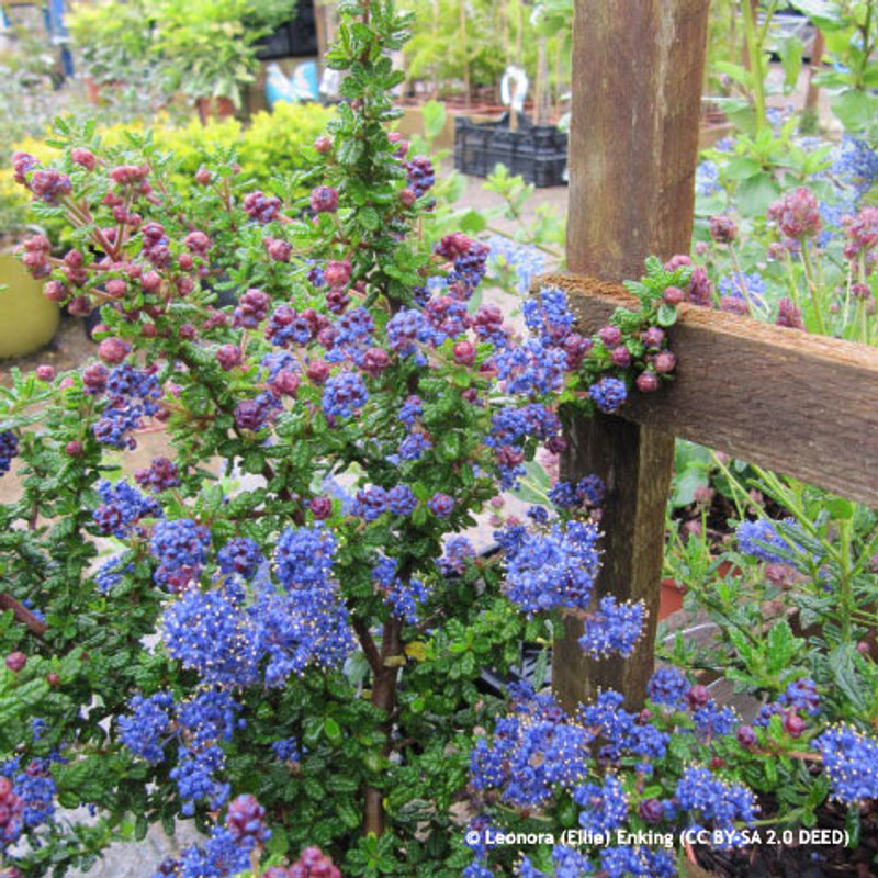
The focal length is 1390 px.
Question: How far does the blue flower cluster @ <265, 619> extend at its longest? A rough figure will do.
Answer: 4 inches

Question: Find the depth of the green leaf @ <847, 675>. A rough figure will do.
Answer: 34 inches

